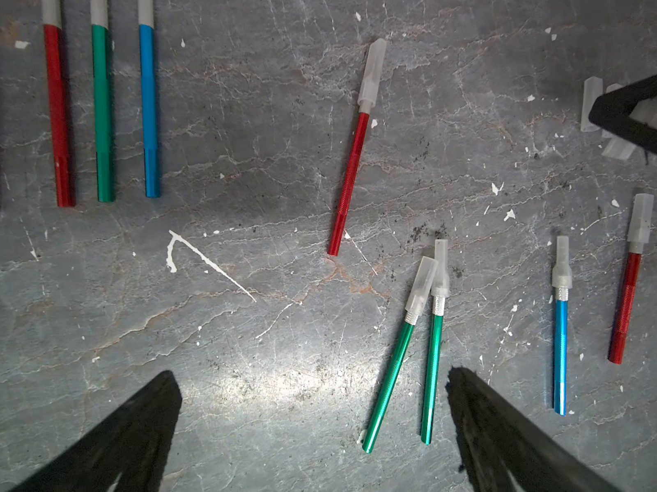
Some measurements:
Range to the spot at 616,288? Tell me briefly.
Close to 26.6 cm.
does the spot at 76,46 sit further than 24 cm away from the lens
no
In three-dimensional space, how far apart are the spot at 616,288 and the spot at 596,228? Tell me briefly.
They're about 5.8 cm apart.
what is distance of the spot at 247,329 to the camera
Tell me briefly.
Maybe 18.6 cm.
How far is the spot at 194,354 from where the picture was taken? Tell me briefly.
It's 17.9 cm away.
